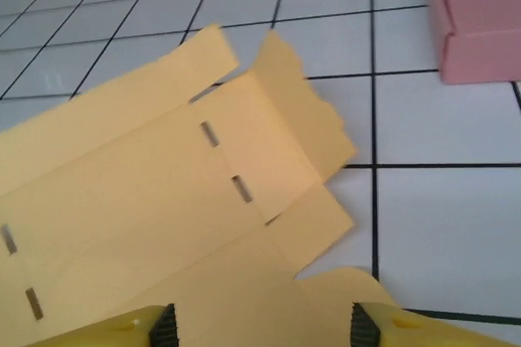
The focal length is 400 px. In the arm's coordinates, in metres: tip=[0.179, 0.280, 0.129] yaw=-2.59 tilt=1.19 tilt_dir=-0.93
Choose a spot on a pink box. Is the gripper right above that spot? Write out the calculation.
Pink box: at (502, 14)
Where the gripper would land: below the image
Offset right in the image ≈ 0.158 m
Offset up in the image ≈ 0.234 m
Image right, in the arm's axes = (cos(yaw), sin(yaw)) = (cos(-2.59), sin(-2.59)) = (-0.852, -0.524)
Image up, in the arm's axes = (-sin(yaw), cos(yaw)) = (0.524, -0.852)
Move = offset right * image right + offset up * image up = 0.158 * (-0.852, -0.524) + 0.234 * (0.524, -0.852) = (-0.012, -0.282) m
Target = tip + move = (0.179, 0.280) + (-0.012, -0.282) = (0.167, -0.002) m
Length of the move = sqrt((-0.012)^2 + (-0.282)^2) = 0.282 m
Lined up (within 0.02 m)? 0.282 >= 0.02, so no
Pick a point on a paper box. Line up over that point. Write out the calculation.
Paper box: at (133, 184)
Where the gripper would land: below the image
Offset right in the image ≈ -0.105 m
Offset up in the image ≈ 0.134 m
Image right, in the arm's axes = (cos(yaw), sin(yaw)) = (cos(-2.59), sin(-2.59)) = (-0.852, -0.524)
Image up, in the arm's axes = (-sin(yaw), cos(yaw)) = (0.524, -0.852)
Move = offset right * image right + offset up * image up = -0.105 * (-0.852, -0.524) + 0.134 * (0.524, -0.852) = (0.160, -0.059) m
Target = tip + move = (0.179, 0.280) + (0.160, -0.059) = (0.339, 0.221) m
Length of the move = sqrt(0.160^2 + (-0.059)^2) = 0.171 m
Already lined up (within 0.02 m)? 0.171 >= 0.02, so no
